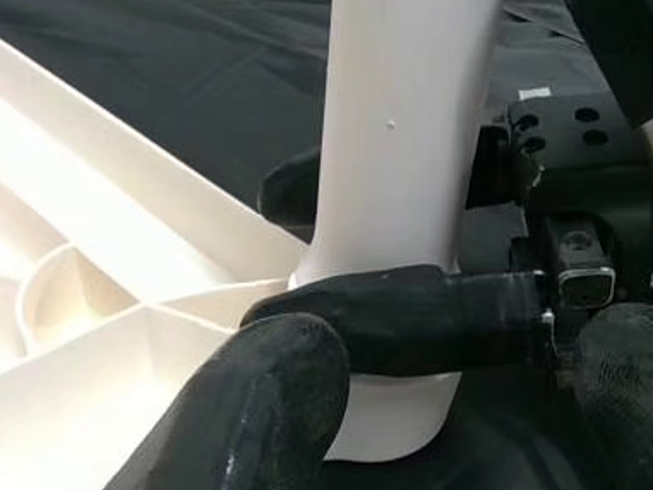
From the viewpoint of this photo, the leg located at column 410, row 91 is 137 mm away.
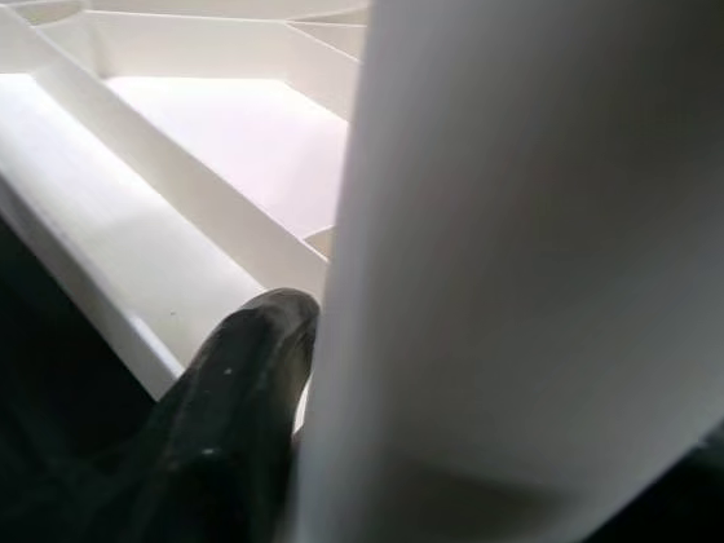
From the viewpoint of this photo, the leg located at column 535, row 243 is 77 mm away.
